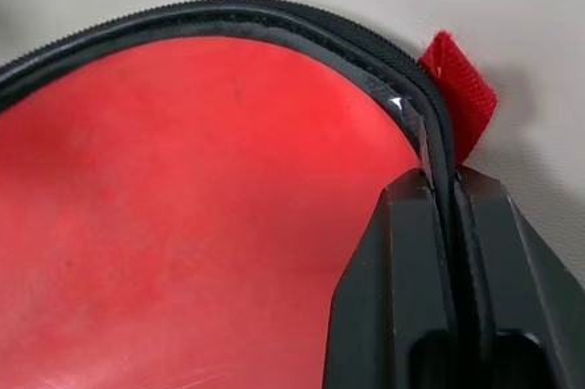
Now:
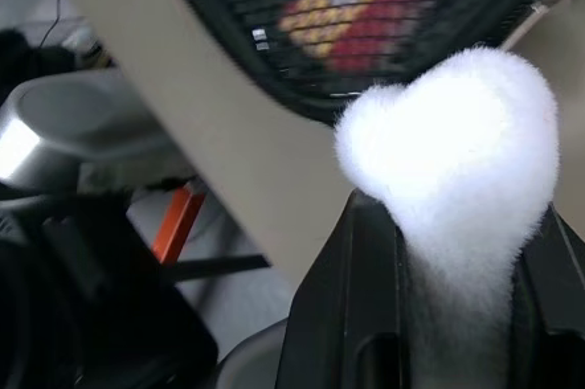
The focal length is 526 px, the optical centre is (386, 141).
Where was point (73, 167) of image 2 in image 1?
out of view
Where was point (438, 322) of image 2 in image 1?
moved
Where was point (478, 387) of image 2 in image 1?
out of view
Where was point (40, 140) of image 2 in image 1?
out of view
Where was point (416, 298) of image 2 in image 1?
on the gripper
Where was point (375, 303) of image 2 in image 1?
on the gripper
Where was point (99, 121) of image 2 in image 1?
out of view
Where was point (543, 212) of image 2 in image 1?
on the gripper
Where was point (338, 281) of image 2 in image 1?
on the gripper
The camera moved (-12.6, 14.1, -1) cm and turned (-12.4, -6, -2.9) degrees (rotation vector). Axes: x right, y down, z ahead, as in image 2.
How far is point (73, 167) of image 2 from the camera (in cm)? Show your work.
Same point in image 1: out of view, so can't triangulate
Estimated depth ≈ 34.6 cm
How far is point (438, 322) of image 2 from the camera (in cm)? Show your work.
Same point in image 1: it moved, so can't triangulate
Estimated depth ≈ 7.0 cm
